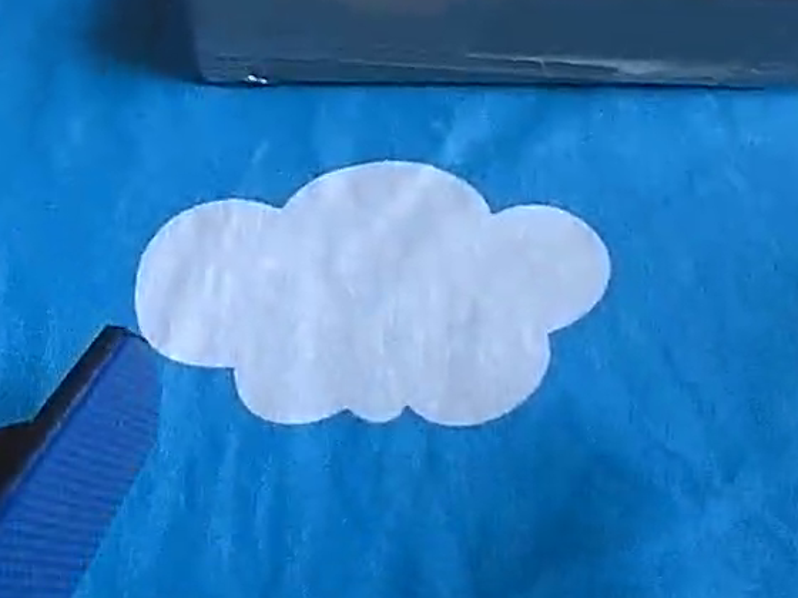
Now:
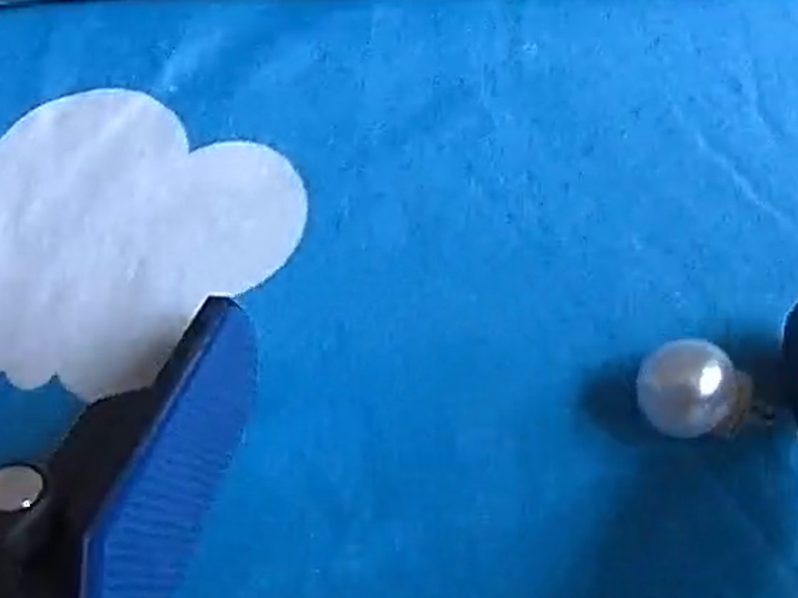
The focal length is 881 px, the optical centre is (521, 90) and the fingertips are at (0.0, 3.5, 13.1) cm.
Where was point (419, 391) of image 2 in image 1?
[733, 385]
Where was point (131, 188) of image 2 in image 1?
[445, 244]
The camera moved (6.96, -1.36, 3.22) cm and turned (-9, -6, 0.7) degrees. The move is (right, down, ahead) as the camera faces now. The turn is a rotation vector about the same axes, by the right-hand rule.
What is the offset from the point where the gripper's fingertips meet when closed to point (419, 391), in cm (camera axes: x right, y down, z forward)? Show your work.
Match in image 1: (733, 385)
Lens distortion: noticeable, but triangulation still works here
With the camera's turn undone = (733, 385) rotated by (9, 6, -0.7) degrees = (826, 241)
Shift in x = 826 - 419 = 407 px
Pixels from centre = 826 - 521 = 305 px
Depth = (focal length * move right - pixels from centre * move ahead) / shift = (881 * 6.96 - 305 * 3.22) / 407 = (6131.76 - 982.1) / 407 = 5149.66 / 407 = 12.7 cm
Right of the camera: about -1.6 cm
Down from the camera: about 4.5 cm
From the fingertips = (right, down, depth) - fingertips = (-1.6, 4.5, 12.7) - (0.0, 3.5, 13.1) = (-1.6, 1.0, -0.4) cm
Would closing now pinch that exact spot? yes
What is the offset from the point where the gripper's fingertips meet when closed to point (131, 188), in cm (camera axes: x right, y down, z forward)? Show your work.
Match in image 1: (445, 244)
Lens distortion: noticeable, but triangulation still works here
With the camera's turn undone = (445, 244) rotated by (9, 6, -0.7) degrees = (539, 104)
Shift in x = 539 - 131 = 408 px
Pixels from centre = 539 - 521 = 18 px
Depth = (focal length * move right - pixels from centre * move ahead) / shift = (881 * 6.96 - 18 * 3.22) / 408 = (6131.76 - 57.96) / 408 = 6073.8 / 408 = 14.9 cm
Right of the camera: about -7.1 cm
Down from the camera: about 1.8 cm
From the fingertips = (right, down, depth) - fingertips = (-7.1, 1.8, 14.9) - (0.0, 3.5, 13.1) = (-7.1, -1.7, 1.8) cm
Would closing now pinch that exact spot? no
